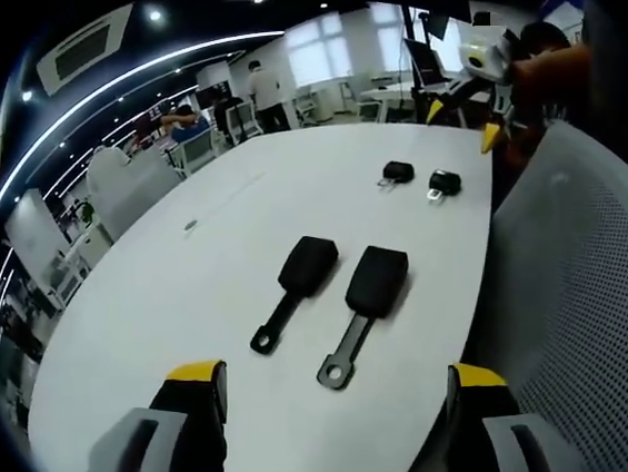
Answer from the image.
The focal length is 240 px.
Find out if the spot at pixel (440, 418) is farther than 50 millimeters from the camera yes
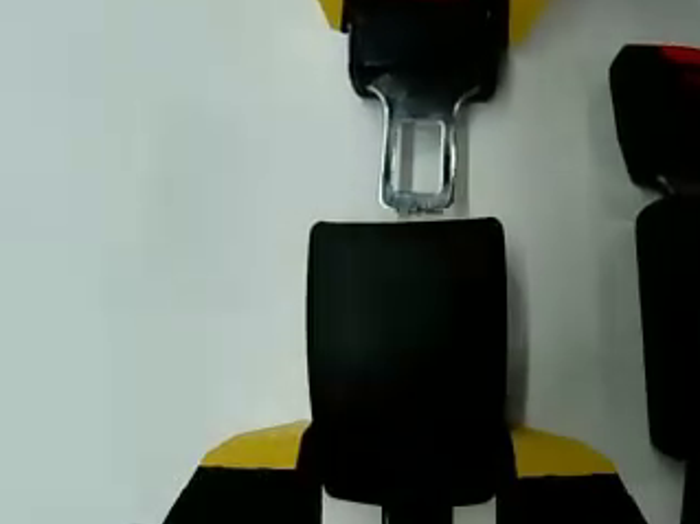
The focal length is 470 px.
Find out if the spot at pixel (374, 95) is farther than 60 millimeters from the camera yes
